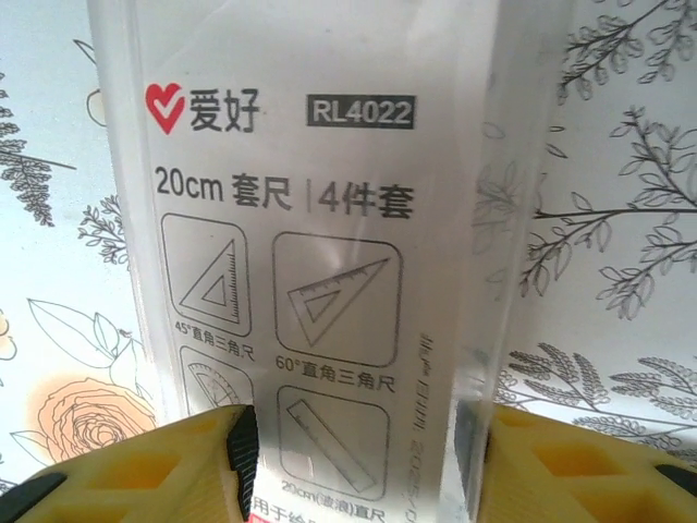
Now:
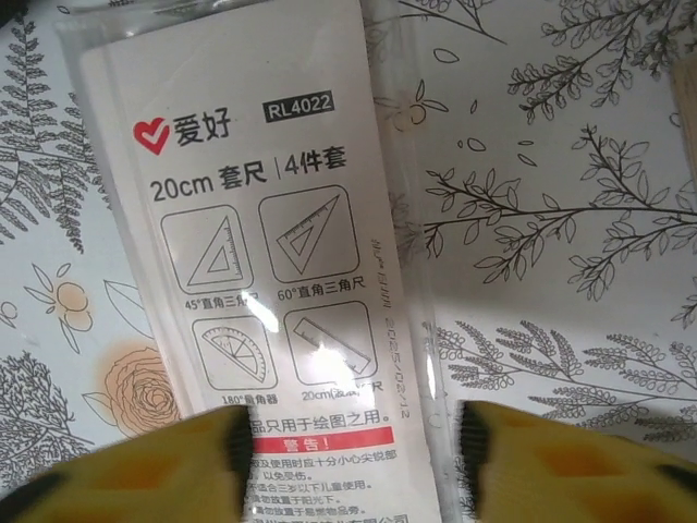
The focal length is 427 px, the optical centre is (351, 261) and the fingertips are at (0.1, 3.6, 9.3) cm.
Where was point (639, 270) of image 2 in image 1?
[683, 284]
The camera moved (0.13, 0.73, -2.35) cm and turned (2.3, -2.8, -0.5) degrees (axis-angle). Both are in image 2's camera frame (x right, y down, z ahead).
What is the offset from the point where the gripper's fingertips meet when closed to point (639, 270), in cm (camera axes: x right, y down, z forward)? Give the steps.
Same point in image 1: (683, 284)
Lens distortion: small
With the camera's turn undone = (683, 284) rotated by (-2.3, 2.8, 0.5) degrees = (719, 306)
Parallax in x = 719 - 639 = 80 px
Pixels from centre = 719 - 351 = 368 px
Depth = (focal length * move right - pixels from centre * move ahead) / parallax = (427 * 0.13 - 368 * (-2.35)) / 80 = (55.51 - (-864.8)) / 80 = 920.31 / 80 = 11.5 cm
Right of the camera ≈ 7.9 cm
Down from the camera ≈ 0.3 cm
From the fingertips = (right, down, depth) - fingertips = (7.9, 0.3, 11.5) - (0.1, 3.6, 9.3) = (7.8, -3.3, 2.2) cm
Between the fingers? no
